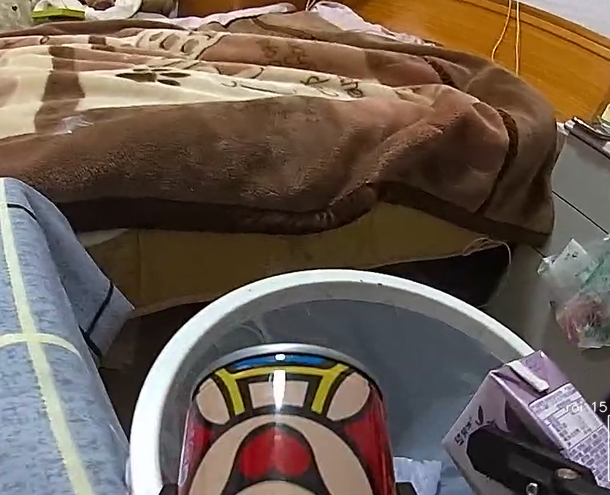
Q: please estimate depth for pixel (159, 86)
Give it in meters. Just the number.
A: 0.754
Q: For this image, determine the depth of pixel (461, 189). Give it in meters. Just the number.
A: 0.808
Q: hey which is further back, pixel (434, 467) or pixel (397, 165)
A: pixel (397, 165)
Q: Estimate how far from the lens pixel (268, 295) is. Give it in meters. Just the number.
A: 0.256
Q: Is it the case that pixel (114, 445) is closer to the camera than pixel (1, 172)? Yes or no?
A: Yes
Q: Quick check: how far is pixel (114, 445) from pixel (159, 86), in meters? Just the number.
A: 0.706
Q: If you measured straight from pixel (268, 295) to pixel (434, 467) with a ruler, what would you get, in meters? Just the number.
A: 0.151
